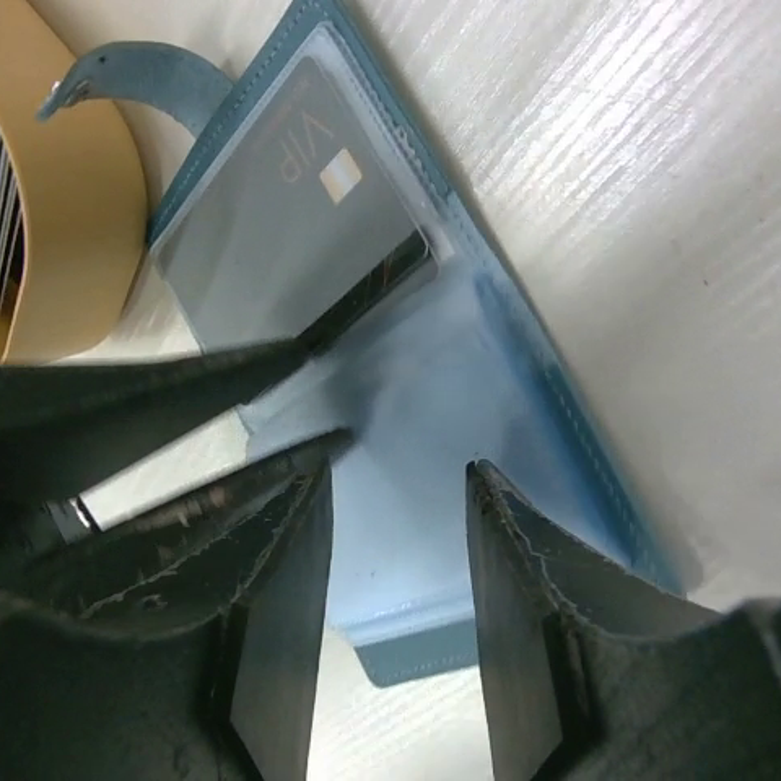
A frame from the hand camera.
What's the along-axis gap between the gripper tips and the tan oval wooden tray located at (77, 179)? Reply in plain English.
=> The approach depth from the fingertips to the tan oval wooden tray located at (77, 179) is about 0.084 meters.
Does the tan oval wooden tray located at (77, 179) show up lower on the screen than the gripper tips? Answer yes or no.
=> No.
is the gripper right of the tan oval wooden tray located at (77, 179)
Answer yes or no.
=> yes
